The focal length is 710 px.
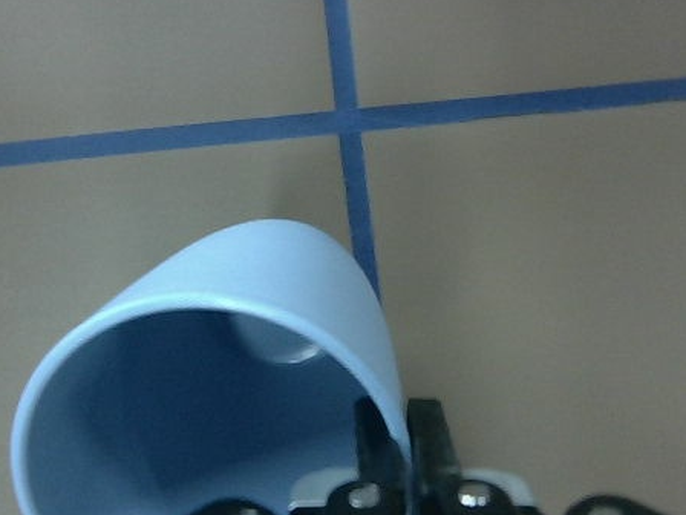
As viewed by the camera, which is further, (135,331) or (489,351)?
(489,351)

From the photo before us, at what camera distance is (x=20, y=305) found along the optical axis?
29.8 centimetres

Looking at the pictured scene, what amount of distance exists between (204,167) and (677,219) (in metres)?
0.204

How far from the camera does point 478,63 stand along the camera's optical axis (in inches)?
11.82

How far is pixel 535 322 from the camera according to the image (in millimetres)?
307

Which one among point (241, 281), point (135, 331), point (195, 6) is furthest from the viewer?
point (195, 6)

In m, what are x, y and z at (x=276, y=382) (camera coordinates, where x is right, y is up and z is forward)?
(-0.023, -0.044, 0.248)

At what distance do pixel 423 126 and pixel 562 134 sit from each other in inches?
2.36

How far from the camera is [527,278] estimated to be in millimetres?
306

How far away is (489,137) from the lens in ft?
0.997

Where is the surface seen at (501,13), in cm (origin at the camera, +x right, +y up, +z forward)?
(6.6, 10.1, 29.7)

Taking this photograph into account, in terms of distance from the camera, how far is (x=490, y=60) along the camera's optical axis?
30.0 cm

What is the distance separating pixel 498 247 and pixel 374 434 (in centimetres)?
17.9

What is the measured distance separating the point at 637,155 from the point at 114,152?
0.222m

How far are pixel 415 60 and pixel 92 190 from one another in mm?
145

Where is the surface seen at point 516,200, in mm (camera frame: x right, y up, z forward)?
(74, 25, 305)

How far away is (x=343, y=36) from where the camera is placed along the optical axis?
0.969 ft

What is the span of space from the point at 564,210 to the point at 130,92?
0.189 metres

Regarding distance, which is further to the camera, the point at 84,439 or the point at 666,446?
the point at 666,446

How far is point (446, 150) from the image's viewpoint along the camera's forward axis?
30.3 centimetres

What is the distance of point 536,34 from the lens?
0.299m

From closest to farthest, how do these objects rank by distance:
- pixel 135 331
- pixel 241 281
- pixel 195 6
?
pixel 241 281
pixel 135 331
pixel 195 6

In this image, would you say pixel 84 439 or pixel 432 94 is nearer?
pixel 84 439
